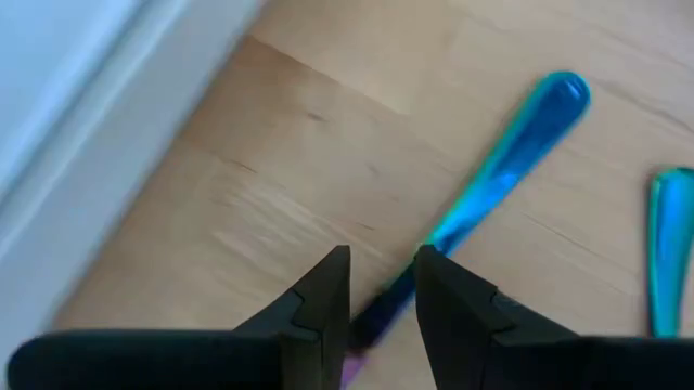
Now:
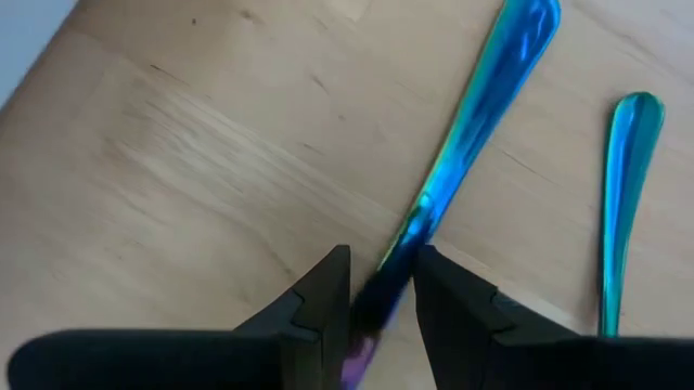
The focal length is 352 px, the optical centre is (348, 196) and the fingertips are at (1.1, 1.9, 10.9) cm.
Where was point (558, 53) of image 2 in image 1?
[592, 131]
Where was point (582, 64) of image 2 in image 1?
[618, 140]
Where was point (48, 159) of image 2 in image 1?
[159, 241]
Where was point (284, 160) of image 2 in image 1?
[342, 237]
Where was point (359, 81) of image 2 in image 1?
[405, 165]
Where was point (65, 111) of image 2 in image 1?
[173, 202]
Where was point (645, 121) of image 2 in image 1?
[690, 194]
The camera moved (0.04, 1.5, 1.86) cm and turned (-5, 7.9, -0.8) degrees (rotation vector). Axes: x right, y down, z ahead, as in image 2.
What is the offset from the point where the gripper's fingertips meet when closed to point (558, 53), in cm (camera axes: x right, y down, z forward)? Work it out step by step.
Same point in image 1: (592, 131)
Lens distortion: small
Corrected for the turn = (592, 131) rotated by (5, -7.9, 0.8) degrees = (531, 108)
Disparity in y = 108 - 53 = 55 px
Pixels from centre = 108 - 196 = -88 px
Depth = (focal length * move down - pixels from centre * move ahead) / disparity = (352 * 1.5 - (-88) * 1.86) / 55 = (528 - (-163.68)) / 55 = 691.68 / 55 = 12.6 cm
Right of the camera ≈ 7.7 cm
Down from the camera ≈ -5.2 cm
Offset = (right, down, depth) - fingertips = (7.7, -5.2, 12.6) - (1.1, 1.9, 10.9) = (6.6, -7.1, 1.7) cm
Between the fingers? no
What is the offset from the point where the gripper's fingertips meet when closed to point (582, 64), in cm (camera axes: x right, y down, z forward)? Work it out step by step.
Same point in image 1: (618, 140)
Lens distortion: small
Corrected for the turn = (618, 140) rotated by (5, -7.9, 0.8) degrees = (552, 118)
Disparity in y = 118 - 64 = 54 px
Pixels from centre = 118 - 196 = -78 px
Depth = (focal length * move down - pixels from centre * move ahead) / disparity = (352 * 1.5 - (-78) * 1.86) / 54 = (528 - (-145.08)) / 54 = 673.08 / 54 = 12.5 cm
Right of the camera ≈ 8.5 cm
Down from the camera ≈ -4.8 cm
Offset = (right, down, depth) - fingertips = (8.5, -4.8, 12.5) - (1.1, 1.9, 10.9) = (7.4, -6.7, 1.6) cm
Between the fingers? no
